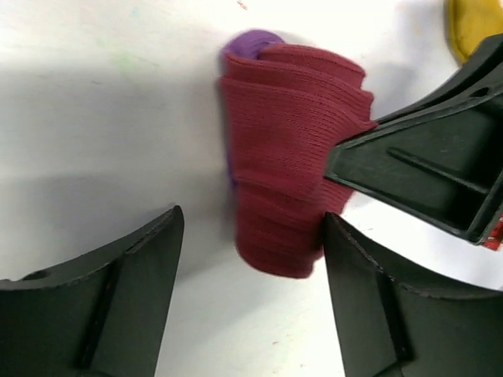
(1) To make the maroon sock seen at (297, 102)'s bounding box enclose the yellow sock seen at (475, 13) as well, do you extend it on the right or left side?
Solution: right
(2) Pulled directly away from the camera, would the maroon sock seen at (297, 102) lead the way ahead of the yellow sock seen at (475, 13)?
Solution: no
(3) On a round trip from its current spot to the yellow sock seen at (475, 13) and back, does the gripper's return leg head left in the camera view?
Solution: yes
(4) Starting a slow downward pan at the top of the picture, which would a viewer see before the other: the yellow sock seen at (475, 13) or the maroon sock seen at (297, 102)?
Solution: the yellow sock
